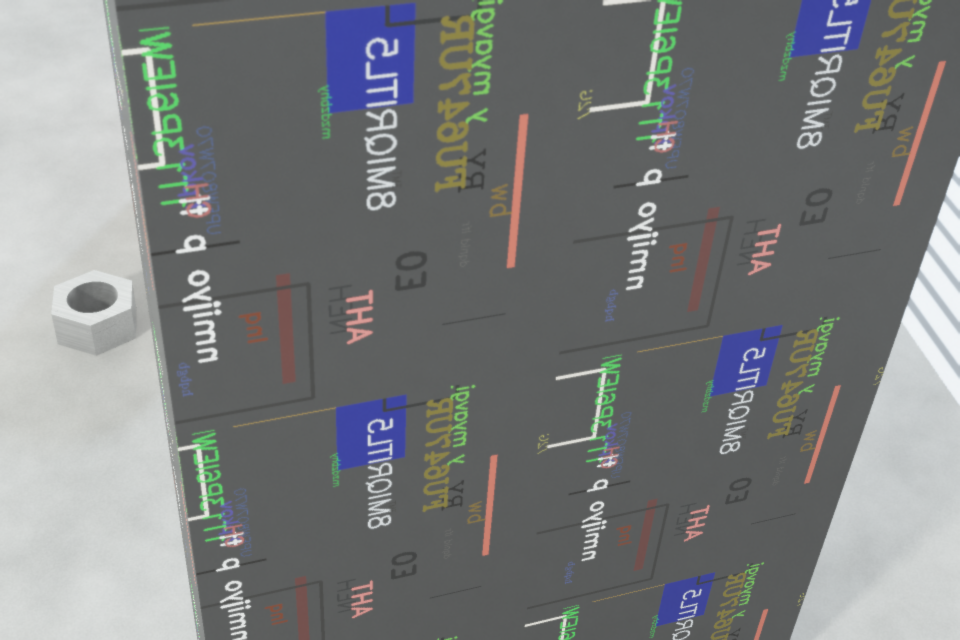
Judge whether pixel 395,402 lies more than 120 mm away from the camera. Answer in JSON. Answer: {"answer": true}
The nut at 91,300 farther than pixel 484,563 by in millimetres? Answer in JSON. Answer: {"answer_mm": 209}
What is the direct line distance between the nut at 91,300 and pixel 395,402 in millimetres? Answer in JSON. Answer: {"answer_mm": 299}
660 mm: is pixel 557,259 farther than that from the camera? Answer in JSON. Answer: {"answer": false}
